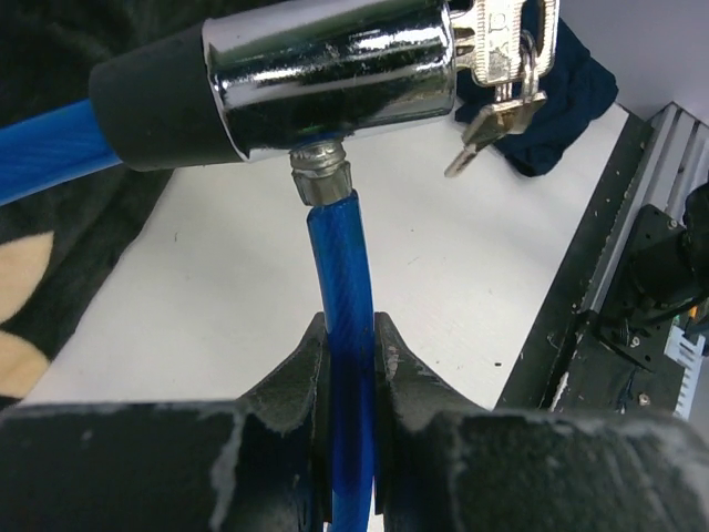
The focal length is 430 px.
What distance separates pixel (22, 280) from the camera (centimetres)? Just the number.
26.9

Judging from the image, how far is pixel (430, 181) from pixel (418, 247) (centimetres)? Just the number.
8.1

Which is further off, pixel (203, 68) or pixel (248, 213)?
pixel (248, 213)

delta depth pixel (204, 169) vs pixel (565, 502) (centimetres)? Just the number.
36.5

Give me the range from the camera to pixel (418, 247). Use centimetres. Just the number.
41.7

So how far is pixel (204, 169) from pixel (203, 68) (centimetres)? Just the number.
35.5

